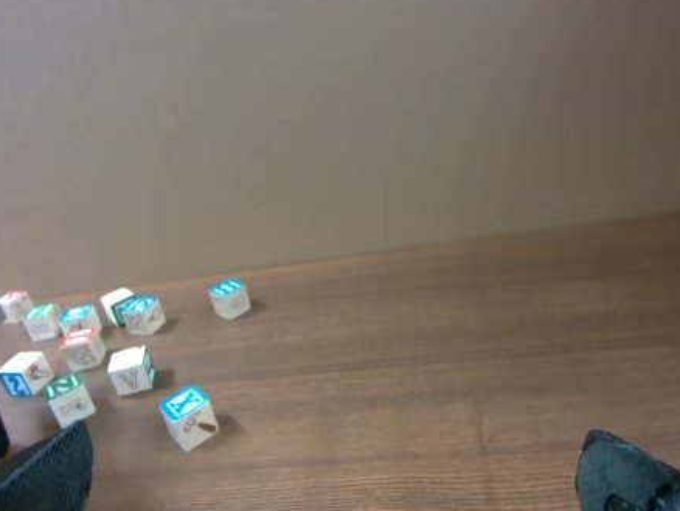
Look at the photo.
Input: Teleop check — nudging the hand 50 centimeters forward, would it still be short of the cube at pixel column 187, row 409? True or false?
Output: false
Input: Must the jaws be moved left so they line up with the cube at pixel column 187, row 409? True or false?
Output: true
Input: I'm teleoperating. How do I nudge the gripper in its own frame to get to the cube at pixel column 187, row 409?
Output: left by 10.8 centimeters, down by 17.1 centimeters and forward by 21.5 centimeters
